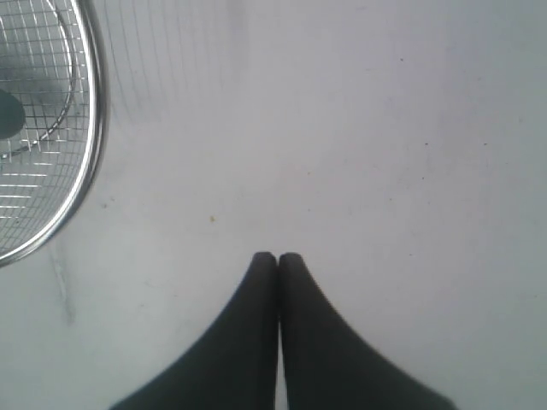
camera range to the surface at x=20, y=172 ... 0.241 meters.
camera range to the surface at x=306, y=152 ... 0.218 meters.
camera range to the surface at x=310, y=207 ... 0.229 meters.
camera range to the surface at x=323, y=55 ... 0.201 meters.
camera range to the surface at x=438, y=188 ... 0.214 meters.
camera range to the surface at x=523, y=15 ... 0.183 meters.
